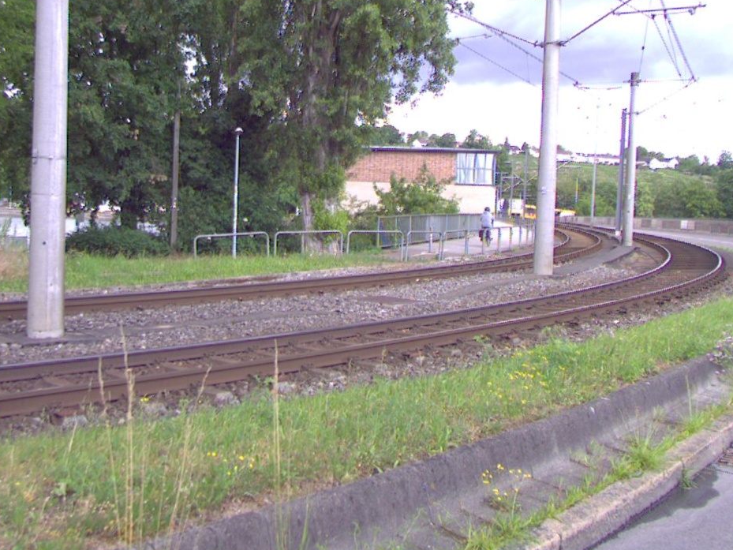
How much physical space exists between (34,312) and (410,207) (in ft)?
97.9

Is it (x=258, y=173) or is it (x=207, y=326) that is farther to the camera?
(x=258, y=173)

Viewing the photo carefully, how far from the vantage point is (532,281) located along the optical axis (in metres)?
17.1

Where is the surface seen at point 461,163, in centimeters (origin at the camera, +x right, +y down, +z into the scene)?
(675, -780, 5798)

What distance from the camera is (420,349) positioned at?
8.31 metres

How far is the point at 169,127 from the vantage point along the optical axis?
26558 mm

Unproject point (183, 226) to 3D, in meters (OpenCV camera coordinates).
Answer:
(-6.19, -1.57, 25.86)

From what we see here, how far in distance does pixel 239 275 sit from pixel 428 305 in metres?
4.84

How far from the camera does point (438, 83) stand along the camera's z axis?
87.3ft

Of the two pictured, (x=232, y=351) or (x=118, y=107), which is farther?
(x=118, y=107)

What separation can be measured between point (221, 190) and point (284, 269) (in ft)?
32.9

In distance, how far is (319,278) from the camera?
16.8m

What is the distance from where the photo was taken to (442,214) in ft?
114

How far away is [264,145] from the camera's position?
32716mm

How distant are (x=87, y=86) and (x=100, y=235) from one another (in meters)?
4.70

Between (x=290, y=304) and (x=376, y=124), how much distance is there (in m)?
12.6

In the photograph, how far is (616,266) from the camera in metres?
23.9

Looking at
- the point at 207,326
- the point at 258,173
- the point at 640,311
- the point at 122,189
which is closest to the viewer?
the point at 207,326

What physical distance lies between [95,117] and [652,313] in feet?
51.8

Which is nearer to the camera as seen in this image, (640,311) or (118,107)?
(640,311)

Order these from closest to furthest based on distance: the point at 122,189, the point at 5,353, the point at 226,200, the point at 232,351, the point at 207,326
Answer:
the point at 5,353 → the point at 232,351 → the point at 207,326 → the point at 122,189 → the point at 226,200

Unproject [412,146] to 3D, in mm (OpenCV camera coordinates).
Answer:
(3215, -9067, 57799)

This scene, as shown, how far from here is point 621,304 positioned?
13616mm
